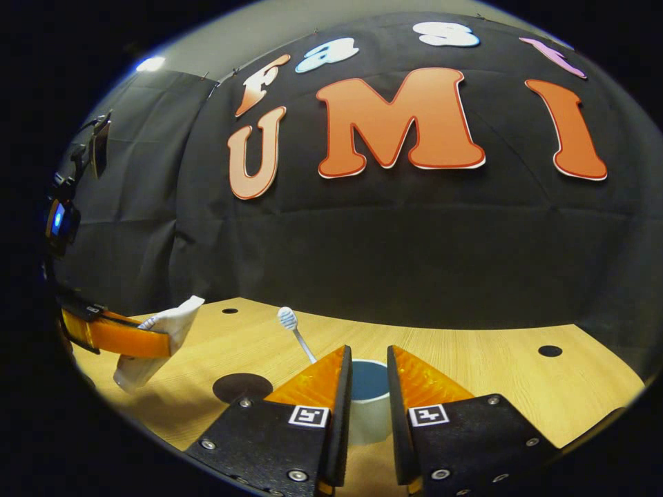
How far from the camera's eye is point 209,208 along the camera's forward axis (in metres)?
0.612

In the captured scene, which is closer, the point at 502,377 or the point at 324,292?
the point at 502,377

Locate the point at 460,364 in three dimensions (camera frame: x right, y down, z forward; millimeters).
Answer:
(179, 193, 238)

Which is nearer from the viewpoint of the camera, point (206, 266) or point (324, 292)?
point (324, 292)

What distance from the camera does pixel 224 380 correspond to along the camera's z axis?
0.230 m

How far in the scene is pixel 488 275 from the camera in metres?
0.309

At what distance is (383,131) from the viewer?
0.339 m

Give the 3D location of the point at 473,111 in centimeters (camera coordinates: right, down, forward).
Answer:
(22.9, -27.6, 25.0)

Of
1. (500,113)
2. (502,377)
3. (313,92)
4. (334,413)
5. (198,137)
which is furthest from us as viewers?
(198,137)

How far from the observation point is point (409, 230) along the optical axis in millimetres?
367

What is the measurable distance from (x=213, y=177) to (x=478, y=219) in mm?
709

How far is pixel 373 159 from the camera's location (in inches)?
14.40

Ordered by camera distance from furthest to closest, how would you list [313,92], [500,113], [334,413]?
[313,92], [500,113], [334,413]

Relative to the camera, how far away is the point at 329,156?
406 mm

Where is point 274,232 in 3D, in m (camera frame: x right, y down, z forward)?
(-0.141, -0.045, 0.531)

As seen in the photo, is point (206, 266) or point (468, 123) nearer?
point (468, 123)

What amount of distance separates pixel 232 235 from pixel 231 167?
23.2 cm

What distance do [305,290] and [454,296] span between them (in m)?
0.337

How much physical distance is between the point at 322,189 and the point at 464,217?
27.7 cm

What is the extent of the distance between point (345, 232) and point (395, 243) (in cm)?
10.1

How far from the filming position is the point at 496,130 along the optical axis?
0.240 meters

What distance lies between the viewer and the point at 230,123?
0.571 meters

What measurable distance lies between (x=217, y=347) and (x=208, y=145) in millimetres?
661
